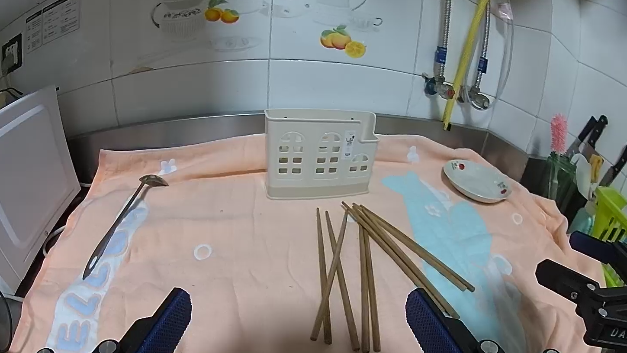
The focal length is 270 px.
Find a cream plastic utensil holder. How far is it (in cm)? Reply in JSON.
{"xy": [321, 153], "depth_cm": 41.7}
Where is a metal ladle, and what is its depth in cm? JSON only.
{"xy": [150, 180], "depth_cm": 42.3}
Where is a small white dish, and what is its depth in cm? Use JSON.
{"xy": [480, 182], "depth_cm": 54.9}
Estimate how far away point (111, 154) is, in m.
0.443
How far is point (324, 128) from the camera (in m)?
0.391
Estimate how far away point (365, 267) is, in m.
0.333
